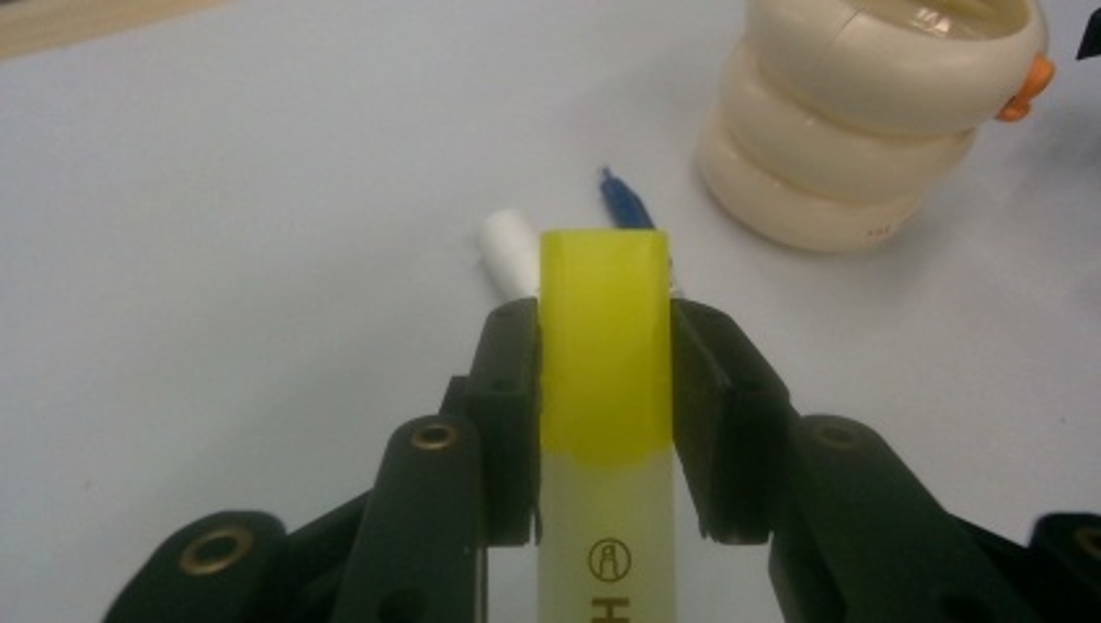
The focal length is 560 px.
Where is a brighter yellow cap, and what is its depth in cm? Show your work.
Location: (606, 421)
Edges: (606, 232), (606, 460)
Span in the image = 460 - 232 = 228 px
Real span: about 3.4 cm
Distance = focal length * real span / span in the image = 560 * 3.4 / 228 = 8.4 cm
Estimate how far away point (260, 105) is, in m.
0.275
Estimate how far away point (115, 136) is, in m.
0.255
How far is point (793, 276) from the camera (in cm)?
24.5
